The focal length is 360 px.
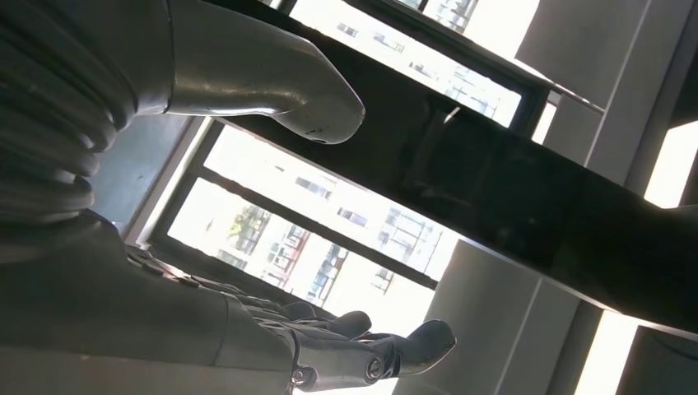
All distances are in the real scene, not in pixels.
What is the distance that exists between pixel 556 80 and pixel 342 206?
6.775 ft

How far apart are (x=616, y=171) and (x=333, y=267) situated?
231.4 centimetres

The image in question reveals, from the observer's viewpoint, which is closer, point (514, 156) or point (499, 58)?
point (514, 156)

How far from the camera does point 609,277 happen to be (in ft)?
1.36

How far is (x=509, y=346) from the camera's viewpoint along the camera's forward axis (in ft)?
7.51

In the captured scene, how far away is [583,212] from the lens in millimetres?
417

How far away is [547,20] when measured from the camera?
2.96 m

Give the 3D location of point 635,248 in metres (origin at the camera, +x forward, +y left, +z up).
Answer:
(0.419, -0.342, -0.055)

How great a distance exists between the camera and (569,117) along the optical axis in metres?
2.88

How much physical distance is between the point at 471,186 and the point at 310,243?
2.37 m

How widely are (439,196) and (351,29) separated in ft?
9.89

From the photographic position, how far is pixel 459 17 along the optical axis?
9.862 ft

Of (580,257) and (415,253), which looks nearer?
(580,257)

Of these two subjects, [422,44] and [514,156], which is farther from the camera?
[422,44]

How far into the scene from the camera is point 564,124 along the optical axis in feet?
9.43

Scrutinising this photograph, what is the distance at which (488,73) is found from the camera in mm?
3001

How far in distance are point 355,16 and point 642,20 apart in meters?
2.38

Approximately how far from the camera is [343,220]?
8.968 ft

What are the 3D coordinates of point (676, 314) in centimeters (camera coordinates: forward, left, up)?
(39.2, -36.5, -12.5)

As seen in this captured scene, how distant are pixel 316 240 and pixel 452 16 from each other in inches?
87.13

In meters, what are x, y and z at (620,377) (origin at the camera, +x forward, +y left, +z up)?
(1.378, -1.065, -0.687)
